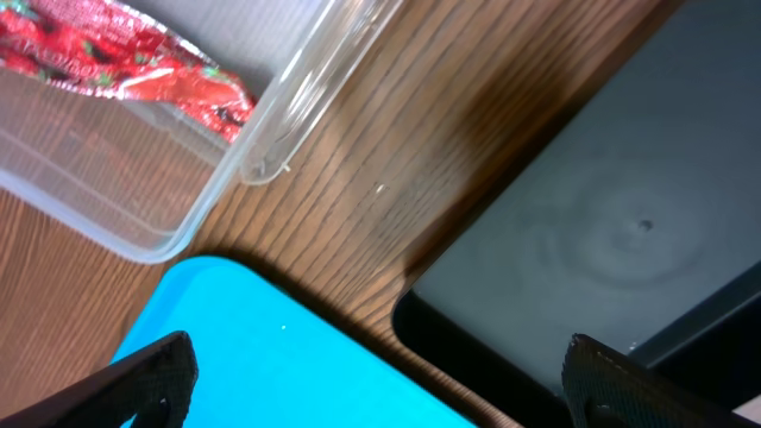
You're looking through the wrist camera. How would you move to aim straight at the red snack wrapper?
A. 14 centimeters right and 7 centimeters down
B. 14 centimeters right and 7 centimeters up
C. 14 centimeters left and 7 centimeters up
D. 14 centimeters left and 7 centimeters down
C
In gripper-forward terms, how far away is the red snack wrapper from the tips?
A. 9 centimeters
B. 13 centimeters
B
